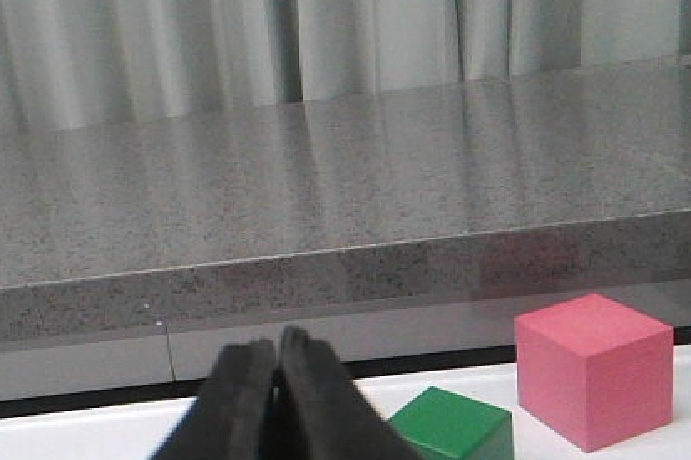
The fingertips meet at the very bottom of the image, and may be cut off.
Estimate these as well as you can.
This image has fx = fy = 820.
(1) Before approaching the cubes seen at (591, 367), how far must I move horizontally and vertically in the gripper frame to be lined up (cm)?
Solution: 17.4 centimetres to the right, then 16.3 centimetres down
